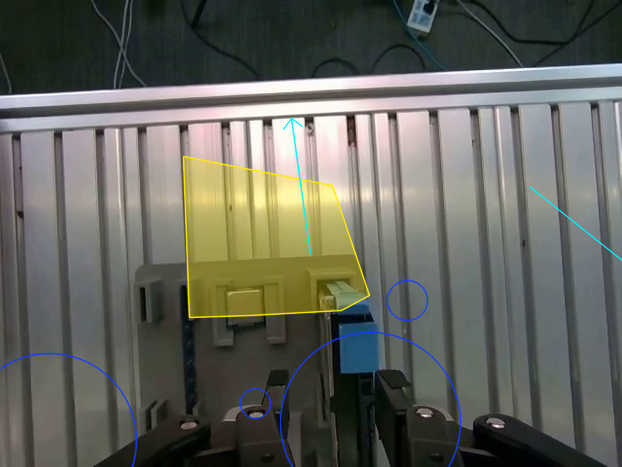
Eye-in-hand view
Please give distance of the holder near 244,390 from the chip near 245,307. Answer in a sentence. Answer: Between the holder near 244,390 and the chip near 245,307, the distance is 77 mm.
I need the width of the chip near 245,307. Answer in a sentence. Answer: The chip near 245,307 measures 32 mm across.
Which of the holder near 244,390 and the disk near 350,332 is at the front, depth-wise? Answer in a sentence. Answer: For the holder near 244,390 versus the disk near 350,332, closer to the camera is the disk.
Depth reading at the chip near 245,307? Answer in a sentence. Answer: Measured from the camera, the chip near 245,307 is 345 mm away.
